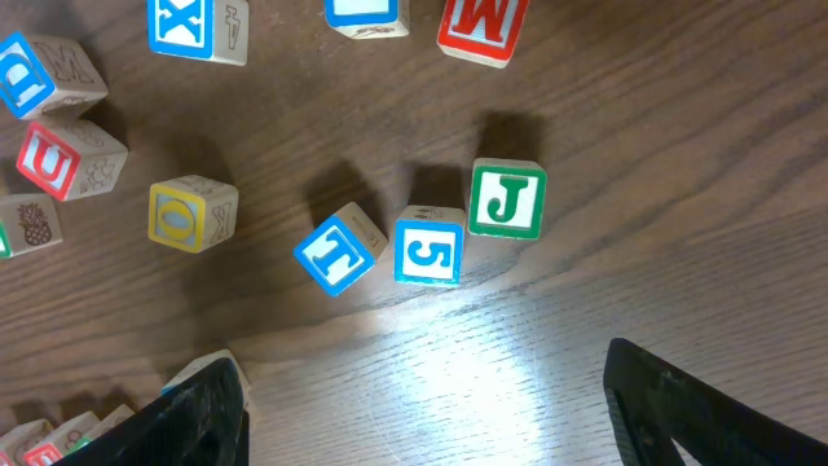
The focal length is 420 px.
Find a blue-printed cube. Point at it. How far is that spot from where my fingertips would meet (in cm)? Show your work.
Where the fingertips would meet: pixel (409, 385), depth ≈ 9.5 cm
Blue-printed cube: pixel (338, 253), depth ≈ 19.5 cm
Ahead = object depth - fingertip depth = 19.5 - 9.5 = 10.0 cm
Right of the fingertips ≈ -3.3 cm
Down from the fingertips ≈ -2.5 cm
Total distance = sqrt(ahead^2 + right^2 + down^2) = sqrt(10.0^2 + (-3.3)^2 + (-2.5)^2) = 10.8 cm
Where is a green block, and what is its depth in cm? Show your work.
Position in the image: (507, 180)
Edges: (470, 195), (544, 202)
Size in the image = sqrt((544 - 470)^2 + (202 - 195)^2) = 74 px
Physical size ≈ 3.0 cm
Depth = focal length * physical size / size in the image = 420 * 3.0 / 74 = 17.0 cm
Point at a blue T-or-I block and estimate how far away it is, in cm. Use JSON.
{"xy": [27, 84], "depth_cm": 19.8}
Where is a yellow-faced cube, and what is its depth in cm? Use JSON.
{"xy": [194, 202], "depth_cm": 20.1}
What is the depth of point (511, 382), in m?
0.233
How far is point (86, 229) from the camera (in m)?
0.252
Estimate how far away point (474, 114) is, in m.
0.198
